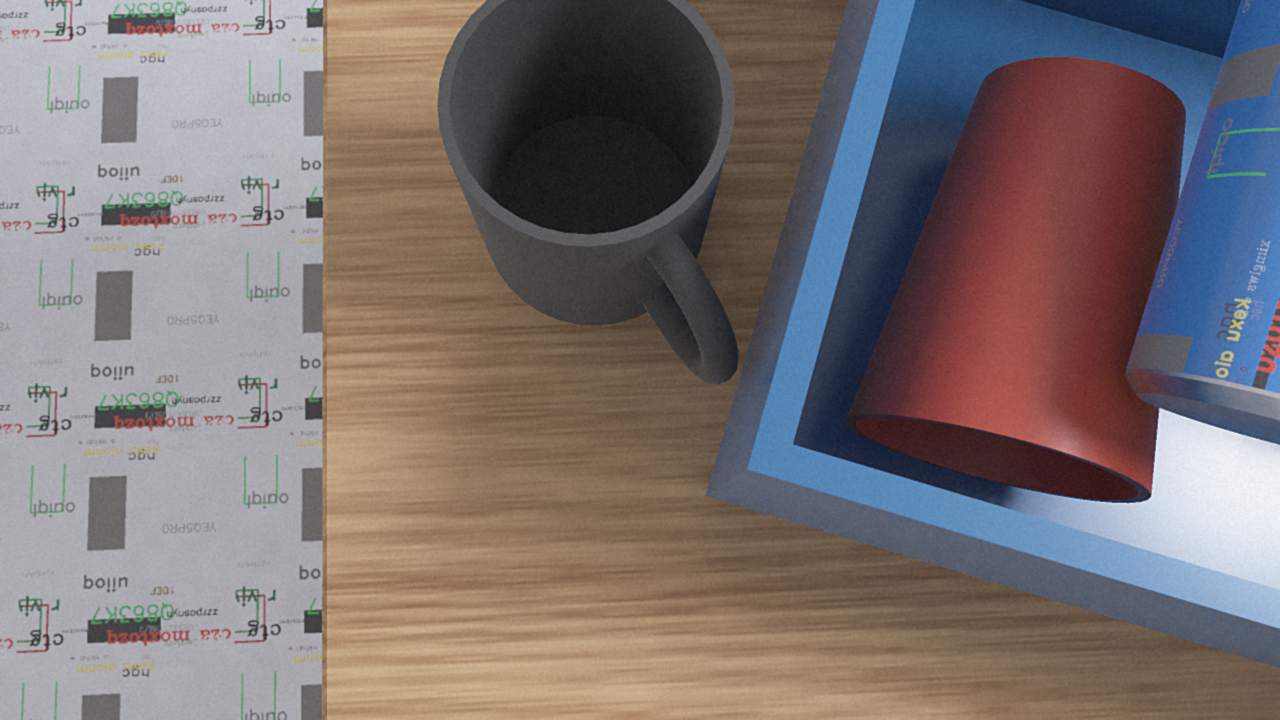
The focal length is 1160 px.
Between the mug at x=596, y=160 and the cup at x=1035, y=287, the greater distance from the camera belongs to the mug.
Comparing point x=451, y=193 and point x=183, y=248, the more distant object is point x=183, y=248.
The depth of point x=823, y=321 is 26 cm.
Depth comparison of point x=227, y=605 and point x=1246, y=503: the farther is point x=227, y=605.
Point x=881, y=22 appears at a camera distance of 27 cm.
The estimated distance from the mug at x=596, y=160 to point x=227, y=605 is 83 cm.
